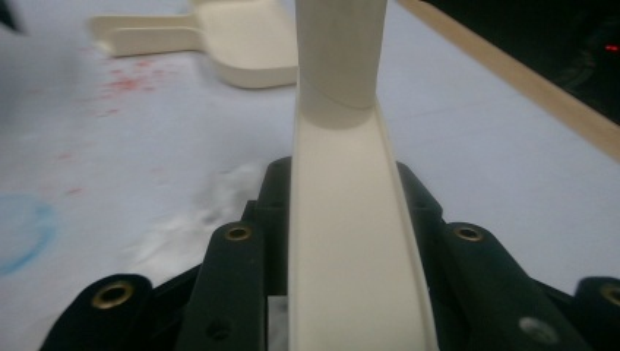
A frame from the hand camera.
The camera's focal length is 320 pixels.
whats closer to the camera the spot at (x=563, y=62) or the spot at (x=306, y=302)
The spot at (x=306, y=302).
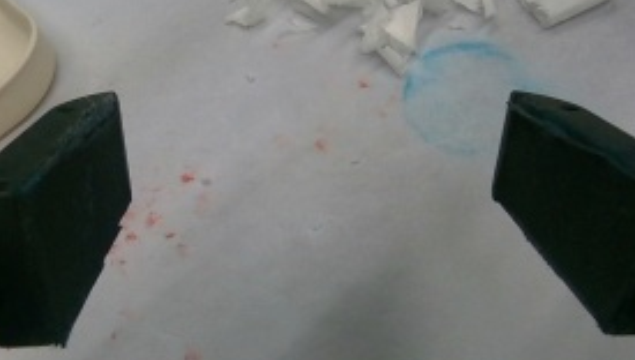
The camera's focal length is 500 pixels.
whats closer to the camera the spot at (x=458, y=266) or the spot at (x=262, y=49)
The spot at (x=458, y=266).
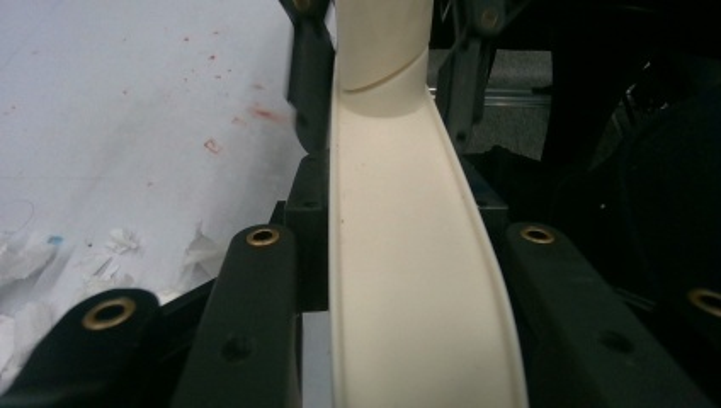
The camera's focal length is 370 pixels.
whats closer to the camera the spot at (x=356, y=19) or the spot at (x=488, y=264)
The spot at (x=488, y=264).
